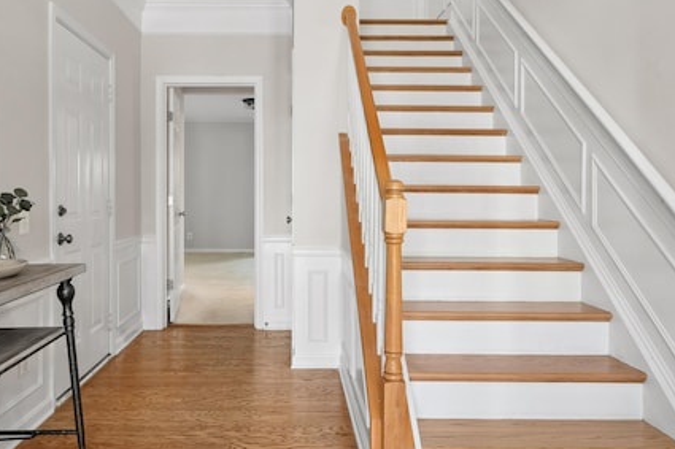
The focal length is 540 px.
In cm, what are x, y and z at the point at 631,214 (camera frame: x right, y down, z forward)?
(115, -4, 223)

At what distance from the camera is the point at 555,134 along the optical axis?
111 inches

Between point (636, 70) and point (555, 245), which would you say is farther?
point (555, 245)

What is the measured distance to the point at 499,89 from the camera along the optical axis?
11.3 ft

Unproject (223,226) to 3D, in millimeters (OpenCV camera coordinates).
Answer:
(-2232, 20, 10364)

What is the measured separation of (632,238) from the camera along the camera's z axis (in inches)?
88.0

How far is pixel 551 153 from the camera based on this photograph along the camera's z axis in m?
2.88

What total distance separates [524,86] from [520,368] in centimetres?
169

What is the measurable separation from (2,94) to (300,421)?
203cm

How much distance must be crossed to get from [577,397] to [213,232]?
8.89m

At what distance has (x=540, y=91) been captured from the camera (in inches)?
115

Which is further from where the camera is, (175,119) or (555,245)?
(175,119)

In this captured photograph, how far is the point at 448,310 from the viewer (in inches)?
92.7

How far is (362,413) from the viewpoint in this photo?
233cm

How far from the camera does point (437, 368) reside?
2132 millimetres

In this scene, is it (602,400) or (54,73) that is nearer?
(602,400)

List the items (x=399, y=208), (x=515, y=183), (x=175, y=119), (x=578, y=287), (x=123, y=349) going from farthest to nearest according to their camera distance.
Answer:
1. (x=175, y=119)
2. (x=123, y=349)
3. (x=515, y=183)
4. (x=578, y=287)
5. (x=399, y=208)

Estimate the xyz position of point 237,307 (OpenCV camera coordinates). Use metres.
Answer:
(-0.99, 0.81, 5.32)

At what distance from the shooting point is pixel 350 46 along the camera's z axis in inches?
119

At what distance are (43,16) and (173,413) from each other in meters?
2.11

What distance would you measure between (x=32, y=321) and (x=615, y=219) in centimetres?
265

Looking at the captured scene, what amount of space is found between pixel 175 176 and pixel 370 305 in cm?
304

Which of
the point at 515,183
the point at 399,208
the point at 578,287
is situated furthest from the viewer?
the point at 515,183
